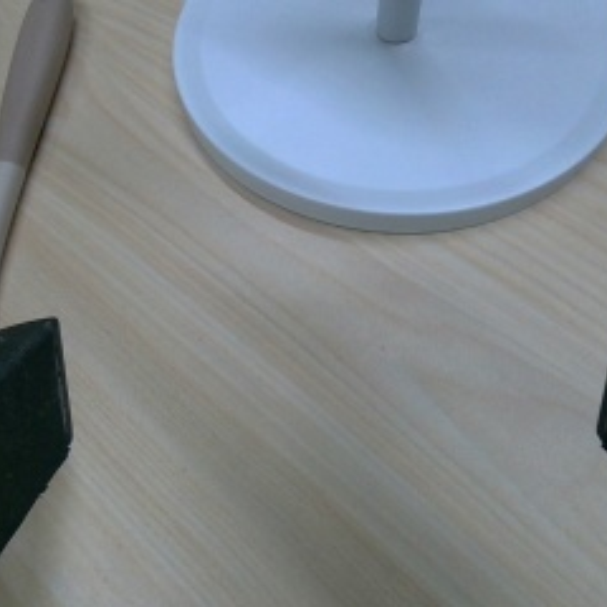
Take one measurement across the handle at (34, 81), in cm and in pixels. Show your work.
Actual span ≈ 2.1 cm
Edges: (8, 74), (54, 87)
Apparent span = sqrt((54 - 8)^2 + (87 - 74)^2) = 48 px
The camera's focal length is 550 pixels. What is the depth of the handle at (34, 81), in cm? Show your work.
Depth = focal length * actual span / apparent span = 550 * 2.1 / 48 = 24.1 cm
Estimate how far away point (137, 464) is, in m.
0.188
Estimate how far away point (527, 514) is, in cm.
17.4
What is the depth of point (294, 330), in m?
0.206
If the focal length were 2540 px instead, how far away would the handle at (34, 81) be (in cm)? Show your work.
Depth = focal length * actual span / apparent span = 2540 * 2.1 / 48 = 111.1 cm
